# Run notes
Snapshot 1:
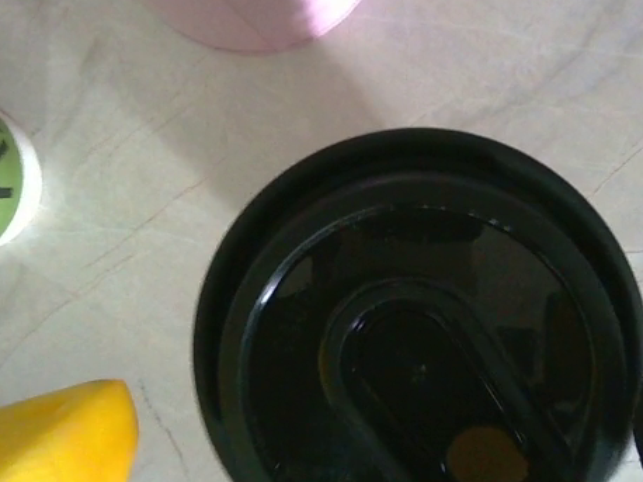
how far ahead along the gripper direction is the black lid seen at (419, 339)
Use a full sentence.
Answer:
The approach depth from the fingertips to the black lid seen at (419, 339) is about 1.5 cm.
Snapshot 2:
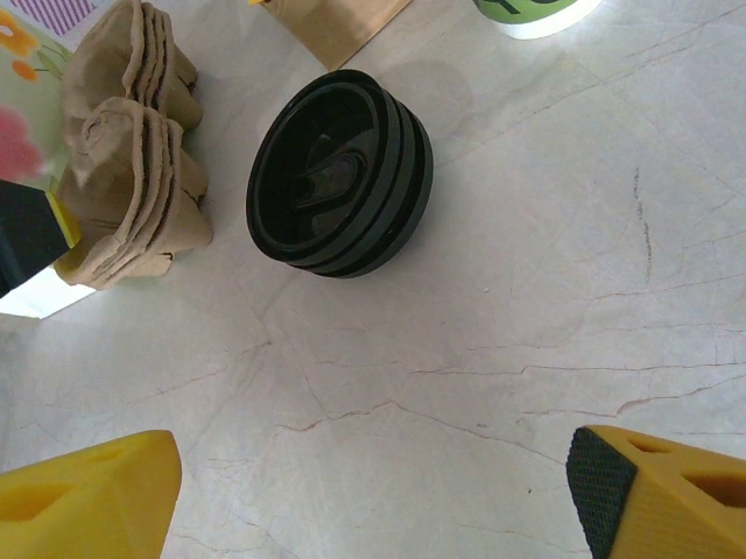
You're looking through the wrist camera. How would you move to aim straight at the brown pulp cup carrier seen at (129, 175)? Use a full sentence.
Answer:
Pointing the fingers straight at the brown pulp cup carrier seen at (129, 175) calls for a shift of 15.1 cm to the left and 0.6 cm up.
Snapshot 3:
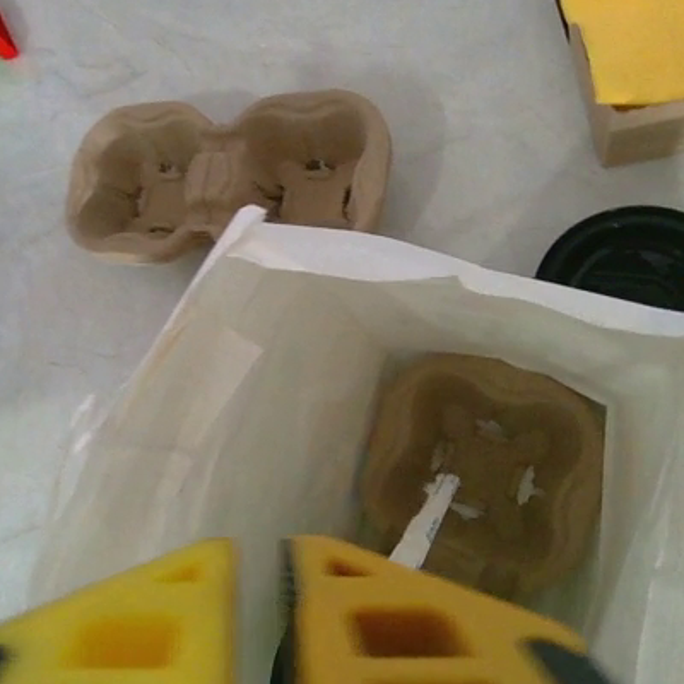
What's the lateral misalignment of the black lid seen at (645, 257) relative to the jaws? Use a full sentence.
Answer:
For the fingers to line up with the black lid seen at (645, 257), the hand should shift 18.9 cm to the right.
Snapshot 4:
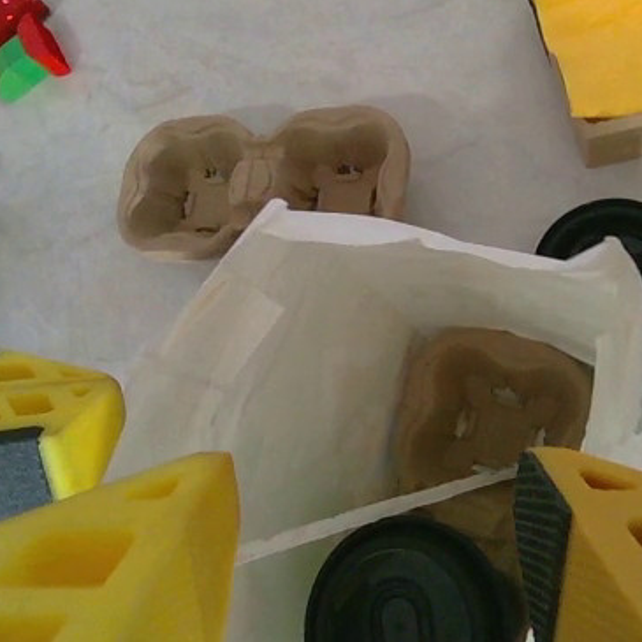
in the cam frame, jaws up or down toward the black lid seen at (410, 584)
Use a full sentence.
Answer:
As shown by the wrist cam, the gripper reaches the black lid seen at (410, 584) in aim by moving down.
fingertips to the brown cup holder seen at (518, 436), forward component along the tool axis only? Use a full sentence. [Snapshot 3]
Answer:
The along-axis distance from the fingertips to the brown cup holder seen at (518, 436) works out to 22.3 cm.
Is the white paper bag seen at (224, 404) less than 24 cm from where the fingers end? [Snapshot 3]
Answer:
yes
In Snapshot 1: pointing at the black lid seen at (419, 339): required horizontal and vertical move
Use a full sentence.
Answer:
Lining up the fingers on the black lid seen at (419, 339) means moving them 0.6 cm to the right and 0.3 cm up.
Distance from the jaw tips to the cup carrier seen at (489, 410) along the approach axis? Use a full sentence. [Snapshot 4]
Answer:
The fingertips would come level with the cup carrier seen at (489, 410) after a forward move of 26.1 cm.
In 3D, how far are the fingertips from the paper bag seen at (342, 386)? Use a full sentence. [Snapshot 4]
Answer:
The straight-line distance between the gripper tips and the paper bag seen at (342, 386) is 24.7 cm.
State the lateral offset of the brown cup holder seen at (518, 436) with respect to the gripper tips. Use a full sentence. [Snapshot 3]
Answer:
Measured sideways from the fingers, the position of the brown cup holder seen at (518, 436) is 13.8 cm to the right.
